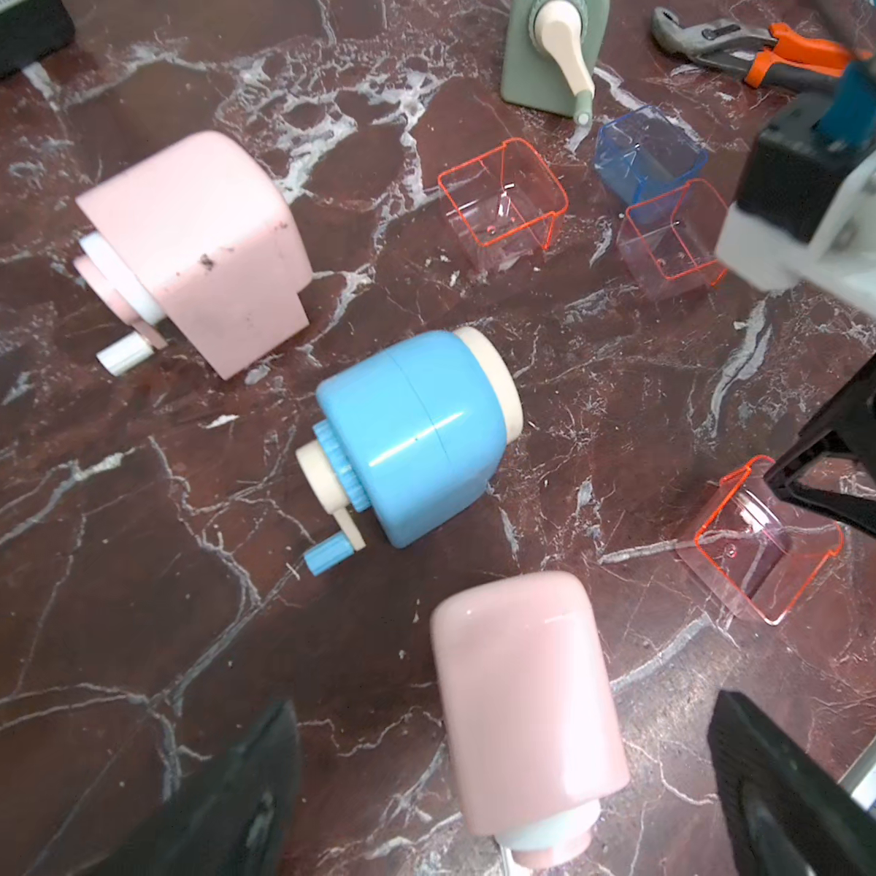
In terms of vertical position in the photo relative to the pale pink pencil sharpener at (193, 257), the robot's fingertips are further down.
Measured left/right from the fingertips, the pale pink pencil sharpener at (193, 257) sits 135 millimetres to the left.
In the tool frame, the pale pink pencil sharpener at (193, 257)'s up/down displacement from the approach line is 56 millimetres up.
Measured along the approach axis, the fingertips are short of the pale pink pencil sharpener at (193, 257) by 160 millimetres.
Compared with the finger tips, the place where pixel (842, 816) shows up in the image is lower.
